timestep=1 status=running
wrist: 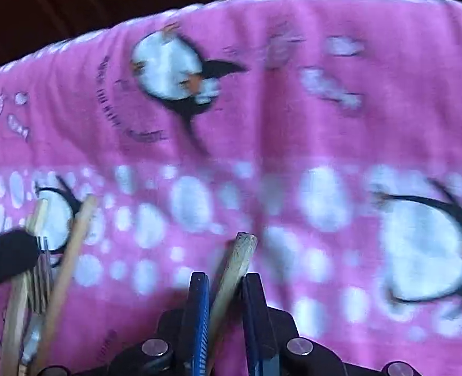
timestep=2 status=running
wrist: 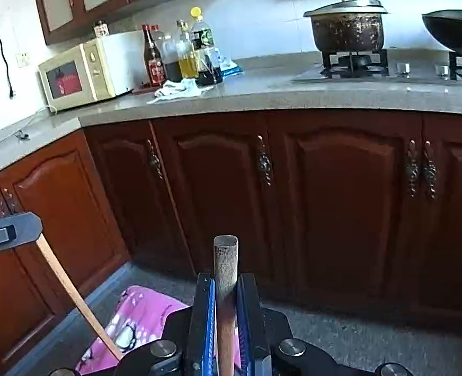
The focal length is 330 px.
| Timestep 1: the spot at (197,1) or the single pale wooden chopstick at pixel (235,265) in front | the single pale wooden chopstick at pixel (235,265) |
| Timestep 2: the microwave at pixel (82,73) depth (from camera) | 132.1cm |
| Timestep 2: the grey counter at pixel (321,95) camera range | 72.5cm |
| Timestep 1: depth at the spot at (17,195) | 18.7cm |
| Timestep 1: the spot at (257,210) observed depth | 13.5cm |
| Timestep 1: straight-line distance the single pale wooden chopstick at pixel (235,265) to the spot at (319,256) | 3.4cm |
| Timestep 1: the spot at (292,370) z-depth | 7.3cm |
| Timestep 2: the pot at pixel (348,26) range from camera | 77.0cm |
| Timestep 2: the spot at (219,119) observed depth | 91.1cm |
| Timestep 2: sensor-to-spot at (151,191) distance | 119.8cm |
